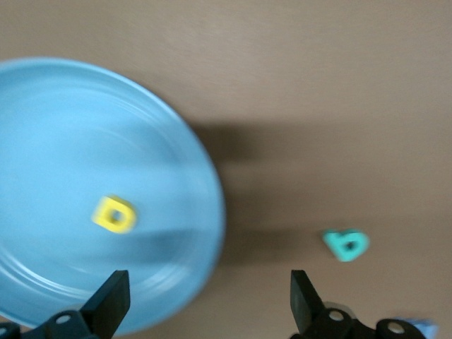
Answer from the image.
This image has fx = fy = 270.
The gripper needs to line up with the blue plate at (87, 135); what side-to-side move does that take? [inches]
left 3.4 inches
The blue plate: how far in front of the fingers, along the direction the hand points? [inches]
1.2 inches
